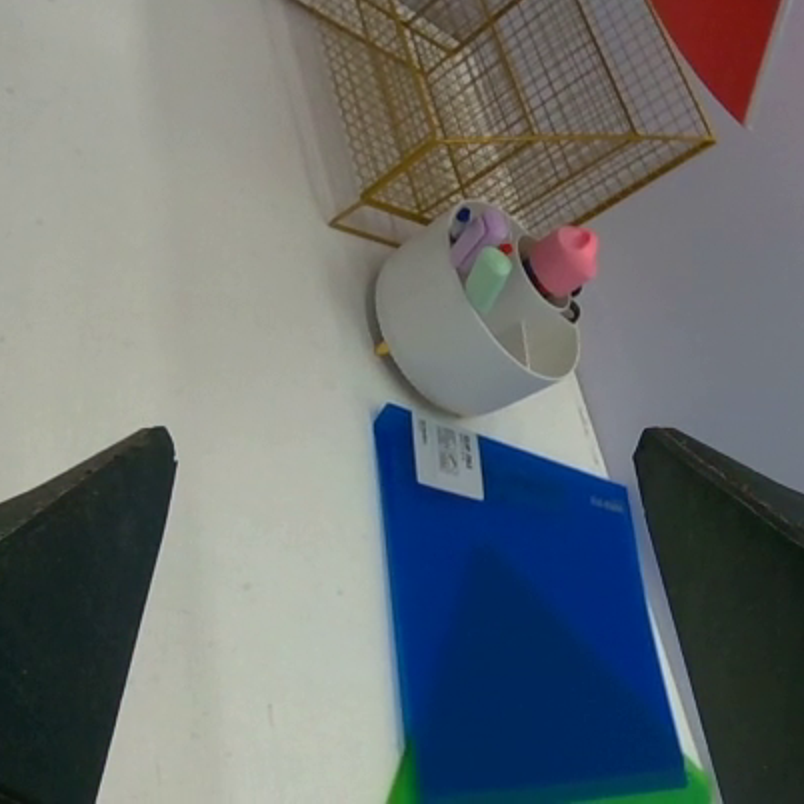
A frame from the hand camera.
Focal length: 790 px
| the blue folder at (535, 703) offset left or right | 8.2 cm to the right |
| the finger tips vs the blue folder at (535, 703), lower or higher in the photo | higher |
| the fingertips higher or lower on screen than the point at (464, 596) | higher |
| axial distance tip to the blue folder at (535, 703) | 7.7 cm |
